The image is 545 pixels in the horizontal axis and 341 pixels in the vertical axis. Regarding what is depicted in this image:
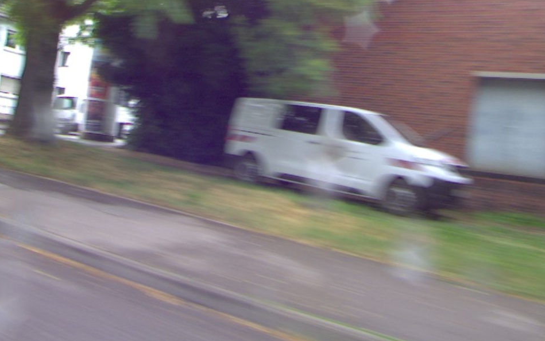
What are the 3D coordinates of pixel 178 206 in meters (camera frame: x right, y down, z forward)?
(-1.54, 0.56, 9.25)

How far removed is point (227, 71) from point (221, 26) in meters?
1.20

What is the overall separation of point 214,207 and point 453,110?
281 inches

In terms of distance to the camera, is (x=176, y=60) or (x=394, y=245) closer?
(x=394, y=245)

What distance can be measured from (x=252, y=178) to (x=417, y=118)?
15.4 ft

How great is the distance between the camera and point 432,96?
14087mm

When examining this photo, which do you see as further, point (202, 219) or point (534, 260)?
point (202, 219)

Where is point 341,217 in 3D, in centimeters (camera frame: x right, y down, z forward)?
(111, 73, 958)

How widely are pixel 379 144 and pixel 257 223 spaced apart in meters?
3.18

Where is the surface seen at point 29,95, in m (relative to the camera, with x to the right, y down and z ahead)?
(-5.68, -1.68, 12.74)

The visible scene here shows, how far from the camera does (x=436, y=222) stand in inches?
429

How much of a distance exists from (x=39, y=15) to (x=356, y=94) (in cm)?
802

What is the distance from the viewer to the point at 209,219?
880 centimetres

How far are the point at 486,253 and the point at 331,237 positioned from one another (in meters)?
2.02

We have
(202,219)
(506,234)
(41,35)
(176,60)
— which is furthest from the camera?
(176,60)

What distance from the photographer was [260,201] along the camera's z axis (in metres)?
10.3

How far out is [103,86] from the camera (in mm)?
21145

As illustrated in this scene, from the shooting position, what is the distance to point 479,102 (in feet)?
45.9

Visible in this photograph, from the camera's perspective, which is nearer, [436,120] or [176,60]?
[436,120]

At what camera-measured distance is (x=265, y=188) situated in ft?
41.8

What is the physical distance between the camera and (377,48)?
48.3 feet

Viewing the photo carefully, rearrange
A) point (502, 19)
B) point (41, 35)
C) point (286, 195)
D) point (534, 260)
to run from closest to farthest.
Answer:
point (534, 260), point (286, 195), point (41, 35), point (502, 19)

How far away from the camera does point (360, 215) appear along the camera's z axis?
10.1 m
